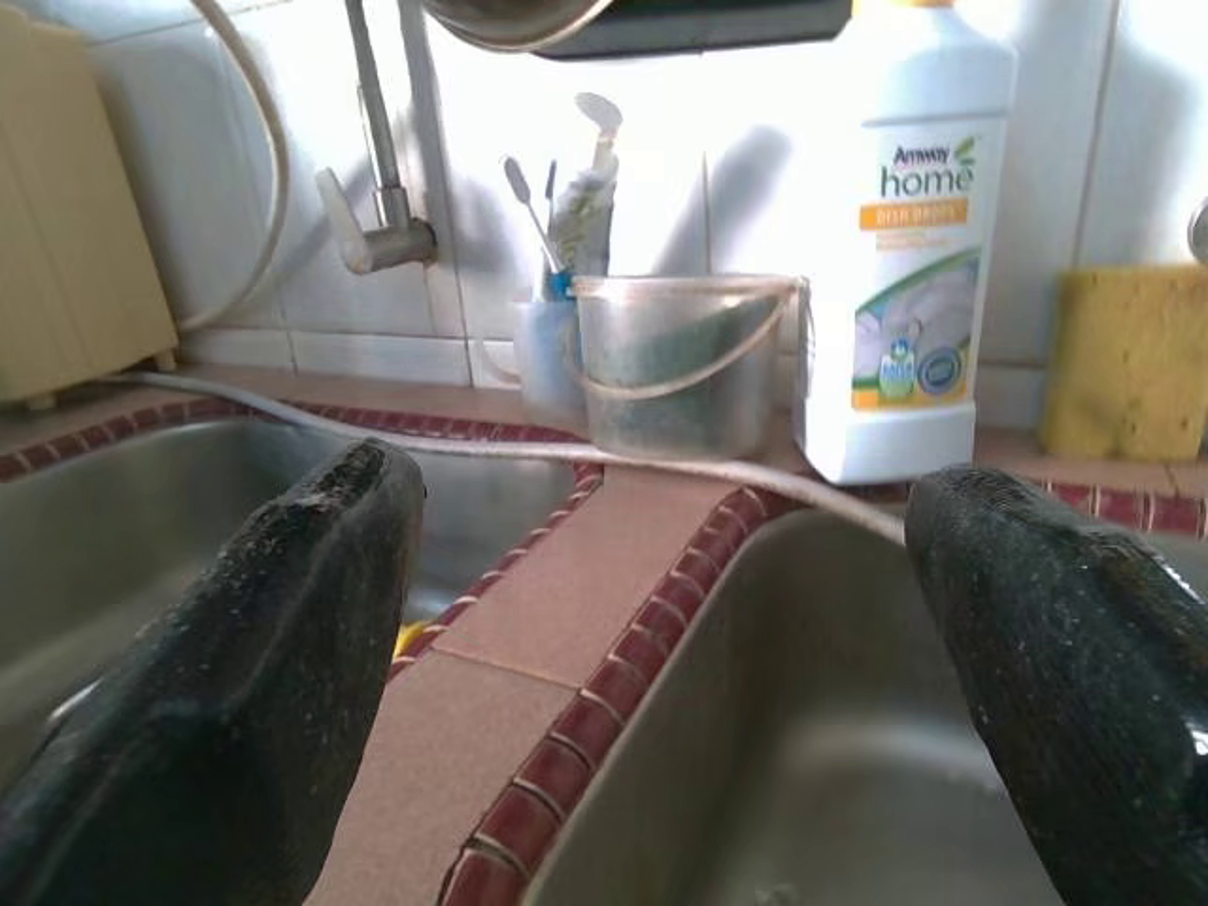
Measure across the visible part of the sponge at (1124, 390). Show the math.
Actual span ~ 8.9 cm
Edge pixels: (1124, 268), (1124, 457)
Apparent span = 457 - 268 = 189 px
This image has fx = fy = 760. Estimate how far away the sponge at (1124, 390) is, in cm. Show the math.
Depth = focal length * actual span / apparent span = 760 * 8.9 / 189 = 35.8 cm
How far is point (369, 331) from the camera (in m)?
0.606
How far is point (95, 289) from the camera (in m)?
0.610
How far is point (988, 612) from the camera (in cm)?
8.0
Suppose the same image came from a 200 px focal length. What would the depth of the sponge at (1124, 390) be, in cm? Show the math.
Depth = focal length * actual span / apparent span = 200 * 8.9 / 189 = 9.4 cm
